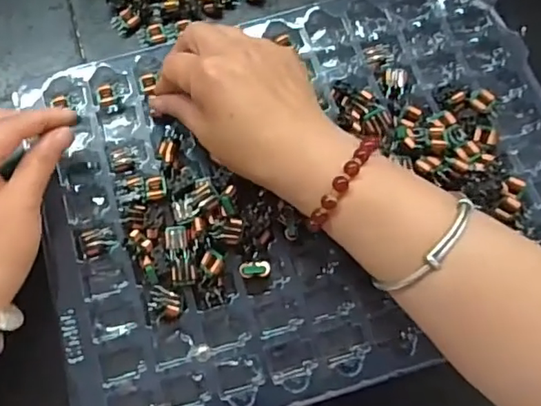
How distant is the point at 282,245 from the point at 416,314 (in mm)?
83

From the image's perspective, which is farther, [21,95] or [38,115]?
[21,95]

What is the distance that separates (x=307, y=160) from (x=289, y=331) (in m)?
0.105

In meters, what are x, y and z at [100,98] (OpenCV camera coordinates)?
(-0.115, -0.070, 0.355)

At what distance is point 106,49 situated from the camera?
373 mm

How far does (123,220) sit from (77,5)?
17.3cm

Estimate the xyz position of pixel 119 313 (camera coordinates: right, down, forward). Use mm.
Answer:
(-93, 67, 337)

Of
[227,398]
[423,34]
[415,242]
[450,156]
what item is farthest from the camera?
[423,34]

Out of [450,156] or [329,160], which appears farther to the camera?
[450,156]

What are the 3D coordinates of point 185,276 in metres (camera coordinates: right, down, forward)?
(-0.050, 0.042, 0.324)

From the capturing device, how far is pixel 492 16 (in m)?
0.393

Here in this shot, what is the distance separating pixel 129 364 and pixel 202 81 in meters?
0.172

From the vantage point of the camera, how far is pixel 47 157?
295 mm

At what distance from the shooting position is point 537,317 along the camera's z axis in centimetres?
27.2

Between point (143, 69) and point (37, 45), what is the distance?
84mm

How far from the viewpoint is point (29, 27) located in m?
0.369

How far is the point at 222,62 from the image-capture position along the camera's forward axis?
287mm

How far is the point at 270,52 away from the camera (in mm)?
310

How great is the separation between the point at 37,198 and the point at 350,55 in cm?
22.6

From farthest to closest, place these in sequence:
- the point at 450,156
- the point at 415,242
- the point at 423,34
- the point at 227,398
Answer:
1. the point at 423,34
2. the point at 450,156
3. the point at 227,398
4. the point at 415,242

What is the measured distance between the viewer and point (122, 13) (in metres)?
0.371

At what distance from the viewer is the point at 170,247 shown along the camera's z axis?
325mm
